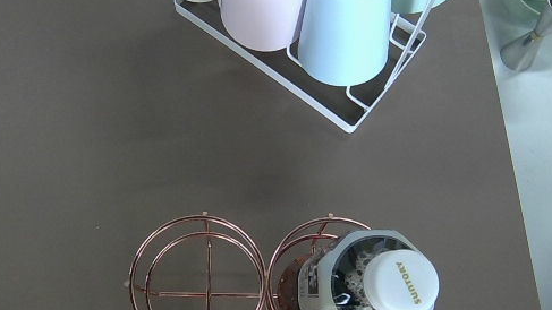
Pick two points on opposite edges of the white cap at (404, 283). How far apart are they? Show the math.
Actual span ~ 3.8 cm
Edge pixels: (364, 283), (438, 283)
Span in pixels = 438 - 364 = 74 px
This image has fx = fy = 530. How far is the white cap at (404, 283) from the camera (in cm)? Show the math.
Depth = focal length * actual span / span in pixels = 530 * 3.8 / 74 = 27.2 cm
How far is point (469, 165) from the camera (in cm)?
50.7
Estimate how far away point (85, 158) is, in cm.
50.4
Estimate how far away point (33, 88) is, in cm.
52.5
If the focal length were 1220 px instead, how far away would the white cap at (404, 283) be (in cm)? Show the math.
Depth = focal length * actual span / span in pixels = 1220 * 3.8 / 74 = 62.6 cm
